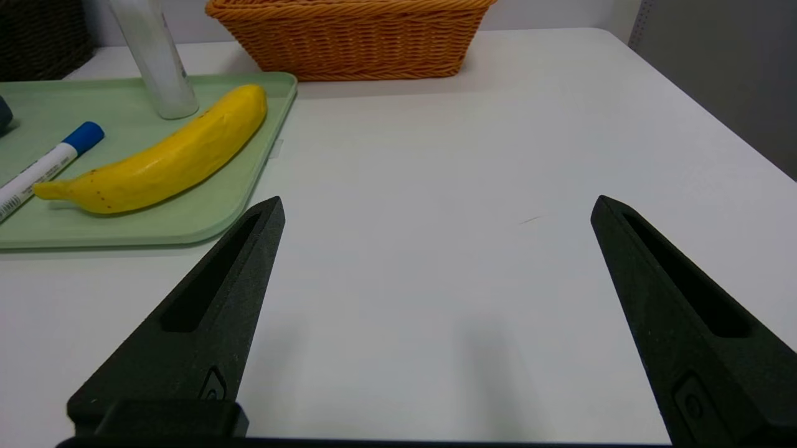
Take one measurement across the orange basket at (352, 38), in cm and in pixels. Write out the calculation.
Physical span ~ 23.9 cm
Opposite edges: (237, 40), (471, 40)
Span in pixels = 471 - 237 = 234 px
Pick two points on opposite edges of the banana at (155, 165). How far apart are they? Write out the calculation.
Physical span ~ 16.0 cm
Opposite edges: (75, 204), (266, 112)
Span in pixels = sqrt((266 - 75)**2 + (204 - 112)**2) = 212 px
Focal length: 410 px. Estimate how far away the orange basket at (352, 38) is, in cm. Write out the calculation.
Distance from the camera = focal length * physical span / span in pixels = 410 * 23.9 / 234 = 41.9 cm
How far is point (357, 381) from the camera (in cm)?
19.2
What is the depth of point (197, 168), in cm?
29.6
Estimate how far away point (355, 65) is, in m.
0.43
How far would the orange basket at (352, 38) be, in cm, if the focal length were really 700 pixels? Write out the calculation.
Distance from the camera = focal length * physical span / span in pixels = 700 * 23.9 / 234 = 71.5 cm
